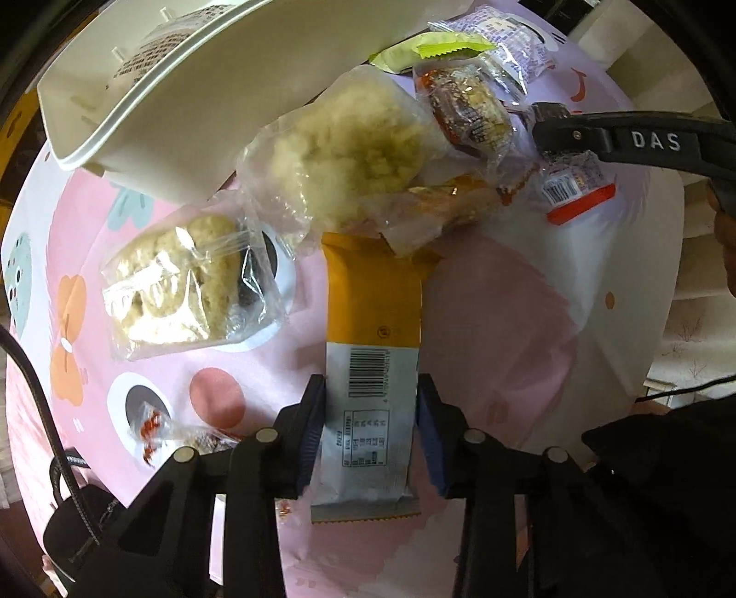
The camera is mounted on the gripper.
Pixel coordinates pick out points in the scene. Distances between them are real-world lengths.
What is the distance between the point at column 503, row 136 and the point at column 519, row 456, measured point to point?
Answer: roughly 139 mm
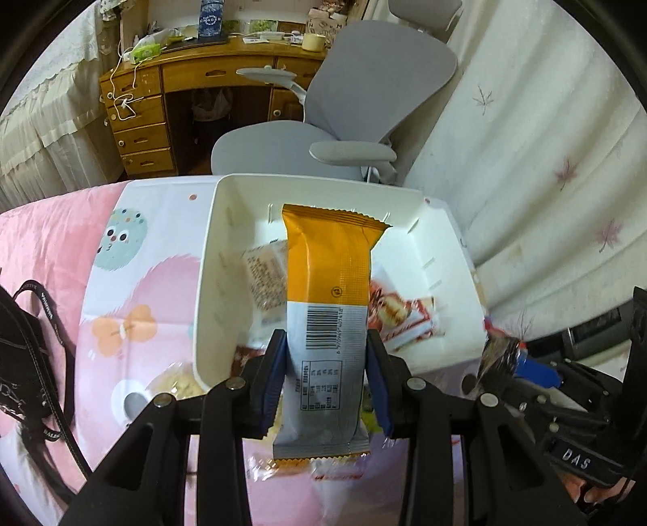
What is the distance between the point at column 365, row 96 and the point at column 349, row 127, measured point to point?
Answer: roughly 117 mm
